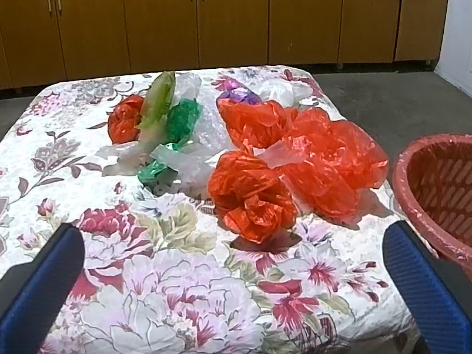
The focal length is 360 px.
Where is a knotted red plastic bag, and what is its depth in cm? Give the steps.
Pixel: (255, 206)
Edge pixels: (221, 157), (274, 233)
Size in the image = sqrt((274 - 221)^2 + (233 - 157)^2) = 93 px
Actual size ≈ 8.7 cm
Distance from the camera = focal length * actual size / size in the image = 360 * 8.7 / 93 = 33.7 cm
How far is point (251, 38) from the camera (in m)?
1.905
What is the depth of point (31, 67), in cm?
180.0
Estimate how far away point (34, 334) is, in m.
0.071
